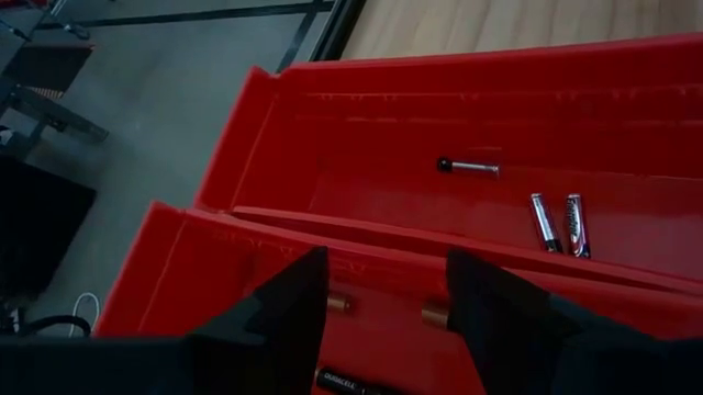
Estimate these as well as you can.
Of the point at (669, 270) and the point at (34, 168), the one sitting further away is the point at (34, 168).
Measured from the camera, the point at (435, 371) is 0.212 metres away.
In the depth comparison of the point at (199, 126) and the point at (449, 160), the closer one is the point at (449, 160).
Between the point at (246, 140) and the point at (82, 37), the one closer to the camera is the point at (246, 140).
